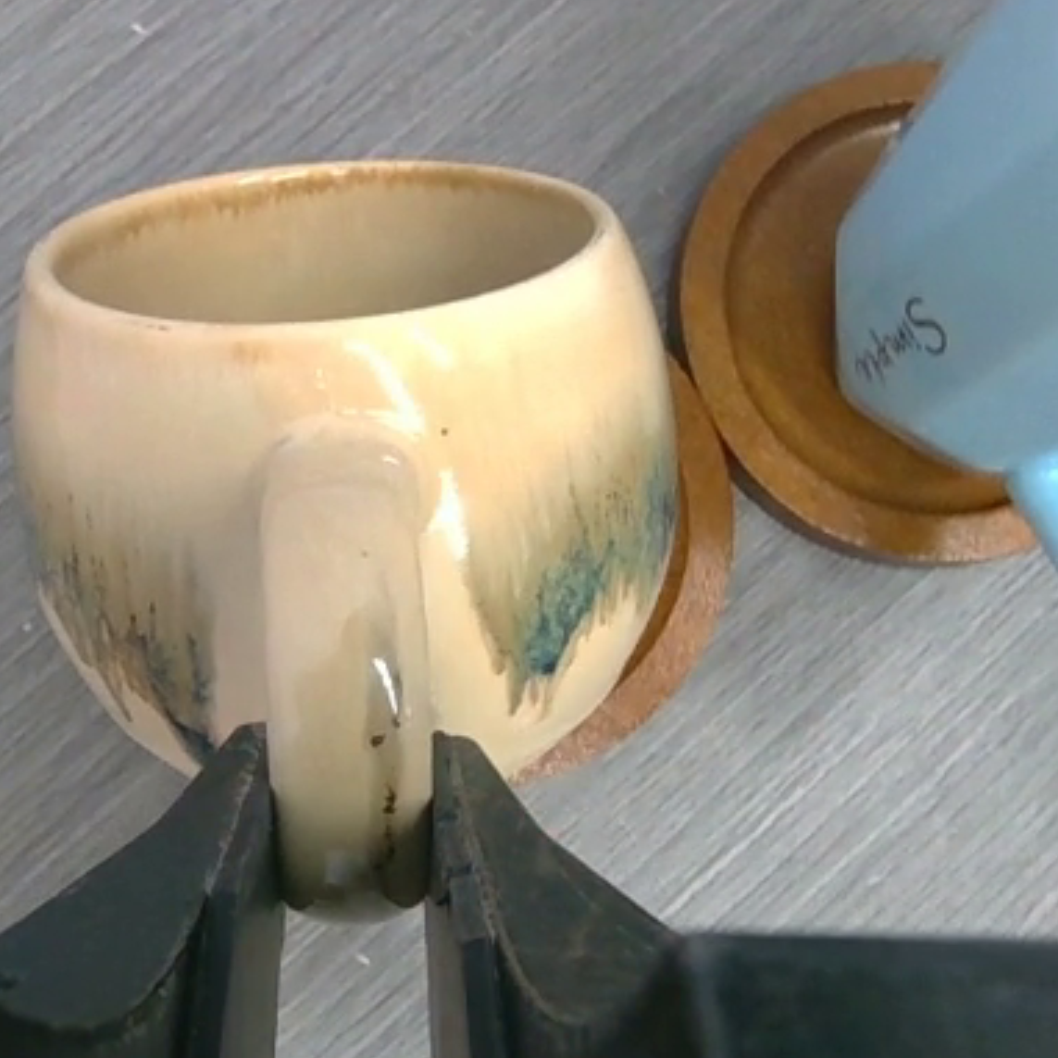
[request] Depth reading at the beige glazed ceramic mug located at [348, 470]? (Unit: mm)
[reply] Roughly 122 mm
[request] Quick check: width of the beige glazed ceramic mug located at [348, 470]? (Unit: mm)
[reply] Roughly 87 mm
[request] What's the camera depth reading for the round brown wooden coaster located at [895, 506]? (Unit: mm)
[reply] Roughly 250 mm
